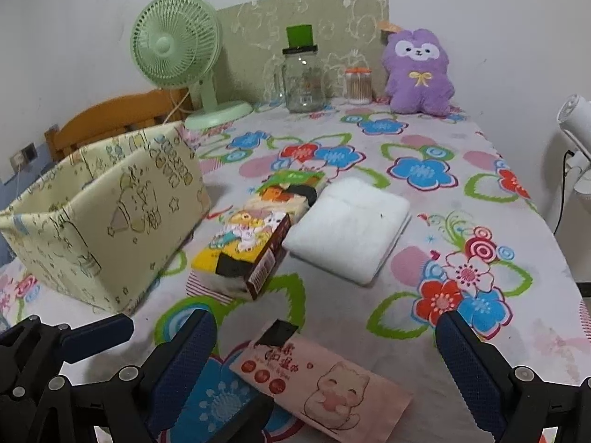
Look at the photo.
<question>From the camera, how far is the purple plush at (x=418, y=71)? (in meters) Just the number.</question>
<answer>0.464</answer>
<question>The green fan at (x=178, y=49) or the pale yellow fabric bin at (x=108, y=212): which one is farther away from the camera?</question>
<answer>green fan</answer>
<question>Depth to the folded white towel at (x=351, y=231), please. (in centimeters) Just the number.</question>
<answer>20.0</answer>
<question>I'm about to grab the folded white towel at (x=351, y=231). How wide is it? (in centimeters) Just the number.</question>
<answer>6.9</answer>
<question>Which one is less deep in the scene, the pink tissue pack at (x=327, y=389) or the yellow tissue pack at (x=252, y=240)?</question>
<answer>pink tissue pack</answer>
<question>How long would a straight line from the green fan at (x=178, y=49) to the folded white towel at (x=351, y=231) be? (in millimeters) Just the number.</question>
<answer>513</answer>
